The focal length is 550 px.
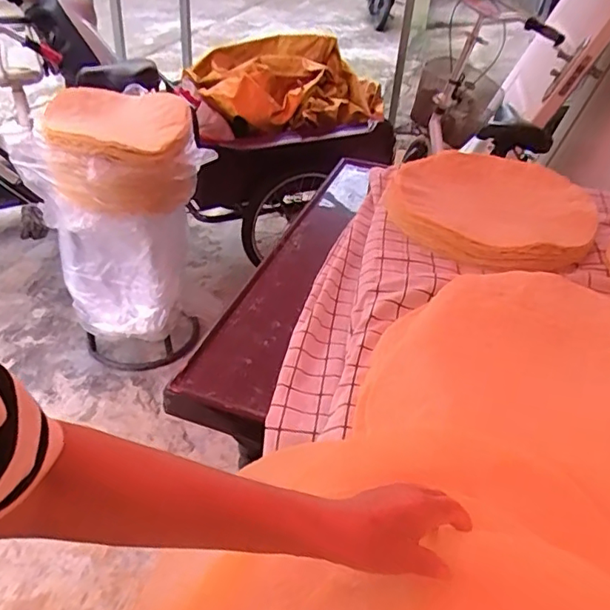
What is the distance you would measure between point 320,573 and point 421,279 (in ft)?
1.561

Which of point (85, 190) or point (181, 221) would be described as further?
point (181, 221)

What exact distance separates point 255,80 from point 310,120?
0.761 ft

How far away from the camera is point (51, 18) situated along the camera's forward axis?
84.39 inches

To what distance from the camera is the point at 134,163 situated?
4.389 feet

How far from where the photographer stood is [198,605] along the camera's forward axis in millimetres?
453

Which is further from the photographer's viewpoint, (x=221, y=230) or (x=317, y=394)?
(x=221, y=230)

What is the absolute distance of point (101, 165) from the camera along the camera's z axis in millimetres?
1282

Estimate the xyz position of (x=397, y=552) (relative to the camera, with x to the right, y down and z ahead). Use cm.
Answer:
(6.8, 18.2, 40.5)

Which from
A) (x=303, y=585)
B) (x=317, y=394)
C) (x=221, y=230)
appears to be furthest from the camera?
(x=221, y=230)

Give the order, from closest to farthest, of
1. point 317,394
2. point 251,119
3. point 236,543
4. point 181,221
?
1. point 236,543
2. point 317,394
3. point 181,221
4. point 251,119

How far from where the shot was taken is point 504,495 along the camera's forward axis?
1.639 ft

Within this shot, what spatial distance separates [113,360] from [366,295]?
1.243m

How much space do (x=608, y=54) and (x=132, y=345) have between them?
1610 mm

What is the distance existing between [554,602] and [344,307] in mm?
495

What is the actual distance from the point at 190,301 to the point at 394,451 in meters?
1.335

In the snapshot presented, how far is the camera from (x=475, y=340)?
0.674 meters

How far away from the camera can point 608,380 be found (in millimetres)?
618

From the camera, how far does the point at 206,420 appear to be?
27.73 inches

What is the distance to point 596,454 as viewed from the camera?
1.748 feet

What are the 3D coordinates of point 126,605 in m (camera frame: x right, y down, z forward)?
(-0.399, 0.671, 1.230)

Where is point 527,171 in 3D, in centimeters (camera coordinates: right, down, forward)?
(41.8, -25.1, 103.6)

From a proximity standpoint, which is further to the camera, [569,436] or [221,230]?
[221,230]
